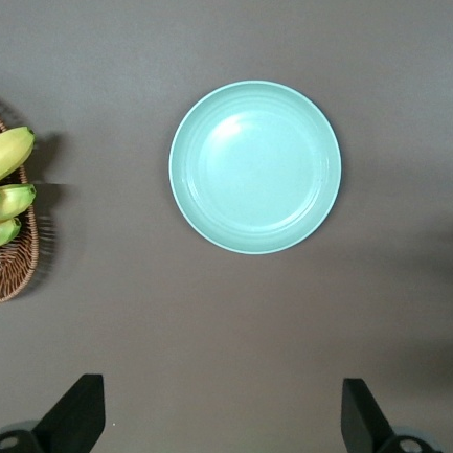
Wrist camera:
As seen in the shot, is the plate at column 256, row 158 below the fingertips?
No.
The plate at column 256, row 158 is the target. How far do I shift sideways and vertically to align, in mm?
Go 19 mm right and 140 mm up.
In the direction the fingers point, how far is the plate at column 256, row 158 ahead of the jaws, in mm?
338 mm ahead.
